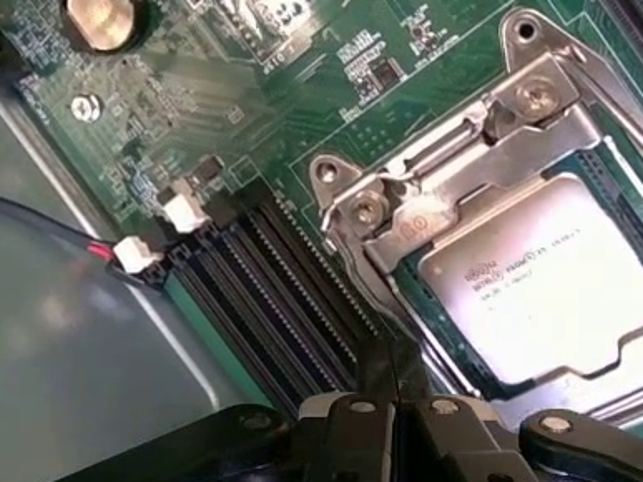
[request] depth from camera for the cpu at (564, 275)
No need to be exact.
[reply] Approximately 14cm.
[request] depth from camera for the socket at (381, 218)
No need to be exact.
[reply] Approximately 15cm.
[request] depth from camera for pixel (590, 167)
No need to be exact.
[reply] Approximately 14cm.
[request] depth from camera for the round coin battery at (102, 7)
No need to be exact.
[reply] Approximately 16cm.
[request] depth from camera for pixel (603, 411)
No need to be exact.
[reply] Approximately 15cm.
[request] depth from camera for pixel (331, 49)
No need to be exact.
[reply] Approximately 15cm.
